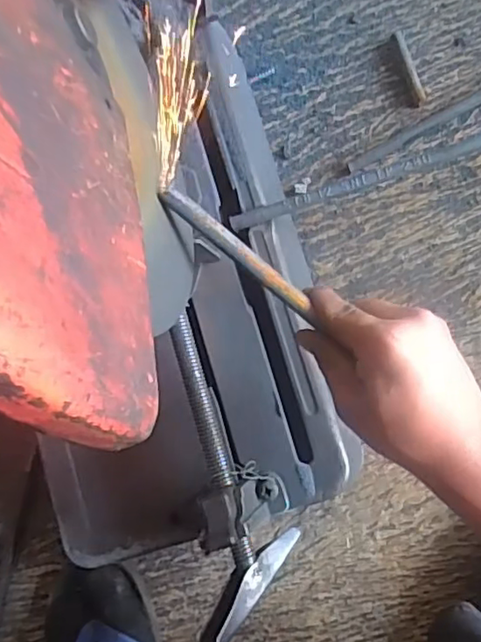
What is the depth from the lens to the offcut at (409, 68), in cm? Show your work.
Edges: (396, 31), (422, 105)
Physical span parallel to the image plane ≈ 7.2 cm
Span in the image = √((422 - 396)² + (105 - 31)²) = 78 px
Focal length ≈ 590 px
Distance from the camera = focal length × physical span / span in the image = 590 × 7.2 / 78 = 54.5 cm
